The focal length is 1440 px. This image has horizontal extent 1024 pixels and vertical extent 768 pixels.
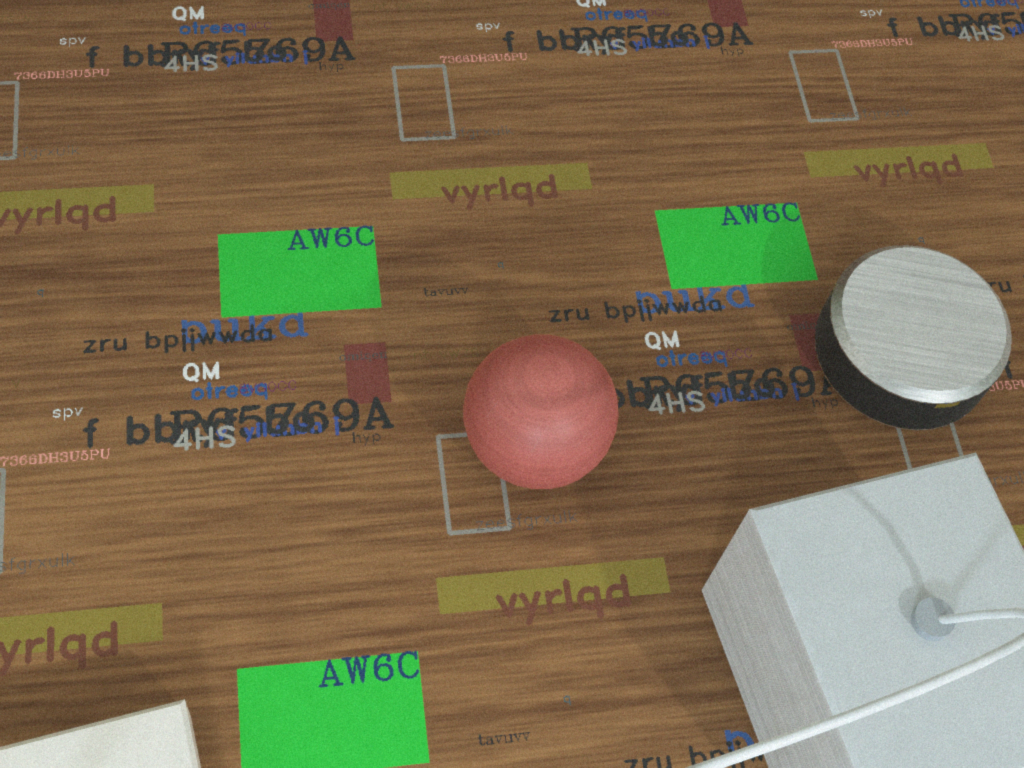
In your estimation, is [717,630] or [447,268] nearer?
[717,630]

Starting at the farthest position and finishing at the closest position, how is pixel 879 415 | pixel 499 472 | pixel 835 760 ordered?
pixel 879 415
pixel 499 472
pixel 835 760

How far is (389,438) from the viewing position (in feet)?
2.12

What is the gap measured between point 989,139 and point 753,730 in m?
0.35

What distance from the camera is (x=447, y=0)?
775mm

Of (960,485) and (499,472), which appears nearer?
(960,485)

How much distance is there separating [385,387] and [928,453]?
253 millimetres

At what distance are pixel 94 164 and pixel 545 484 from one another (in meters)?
0.28

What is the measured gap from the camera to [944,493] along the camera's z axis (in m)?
0.56

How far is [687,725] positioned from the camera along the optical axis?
0.60m

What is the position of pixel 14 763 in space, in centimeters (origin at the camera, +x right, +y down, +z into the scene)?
(-18.5, 14.1, 53.7)

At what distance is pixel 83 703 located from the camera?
0.58m

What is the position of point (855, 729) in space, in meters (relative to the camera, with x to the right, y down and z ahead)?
(0.121, 0.122, 0.508)

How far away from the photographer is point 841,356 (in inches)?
25.91

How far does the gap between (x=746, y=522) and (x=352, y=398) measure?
0.20 metres

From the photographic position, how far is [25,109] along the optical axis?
714 mm

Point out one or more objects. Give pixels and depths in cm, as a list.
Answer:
- ball [540, 411]: 58.9 cm

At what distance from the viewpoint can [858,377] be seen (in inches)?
25.75
